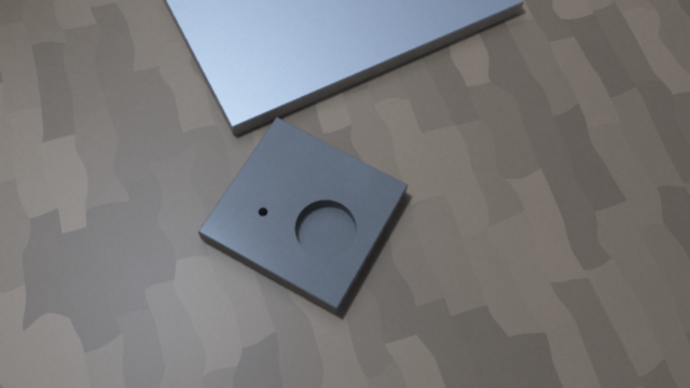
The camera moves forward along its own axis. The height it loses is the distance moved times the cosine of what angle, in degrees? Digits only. 23
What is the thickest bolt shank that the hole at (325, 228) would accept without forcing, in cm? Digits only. 3
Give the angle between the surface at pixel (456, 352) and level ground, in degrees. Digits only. 0
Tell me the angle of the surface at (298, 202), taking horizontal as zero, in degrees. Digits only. 0
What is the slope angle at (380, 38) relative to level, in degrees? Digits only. 0
